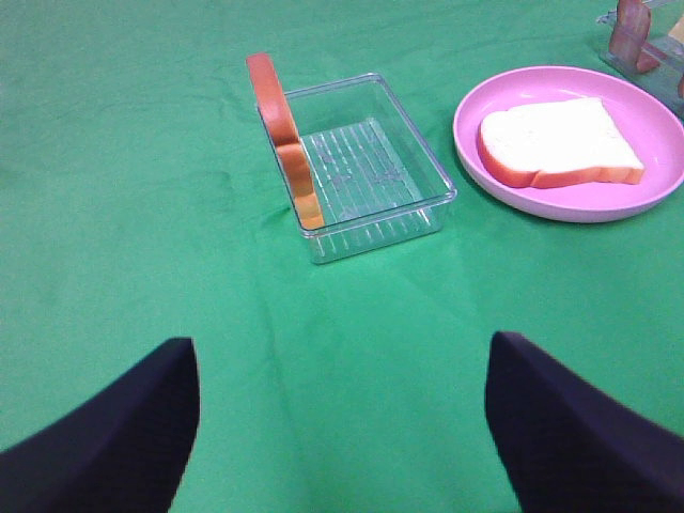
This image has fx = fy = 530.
[request] Horizontally speaking, is the bread tray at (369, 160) right of the tool tip?
A) Yes B) No
[reply] A)
